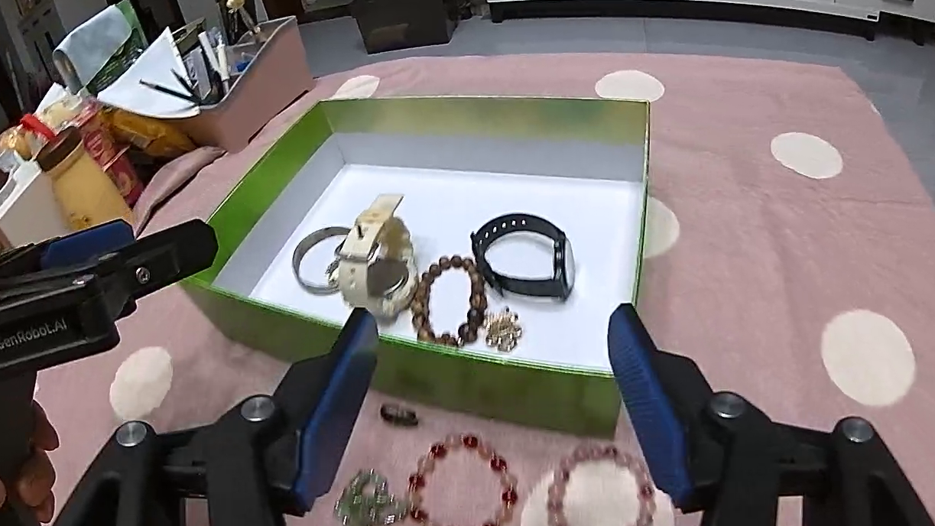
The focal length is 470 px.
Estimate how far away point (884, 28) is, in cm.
148.0
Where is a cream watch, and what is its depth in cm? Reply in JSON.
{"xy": [364, 269], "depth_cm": 25.6}
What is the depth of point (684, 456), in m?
0.064
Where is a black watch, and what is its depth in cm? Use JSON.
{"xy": [560, 286], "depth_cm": 27.0}
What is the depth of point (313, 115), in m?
0.380
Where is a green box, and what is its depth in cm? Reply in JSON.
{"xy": [470, 155], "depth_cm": 38.0}
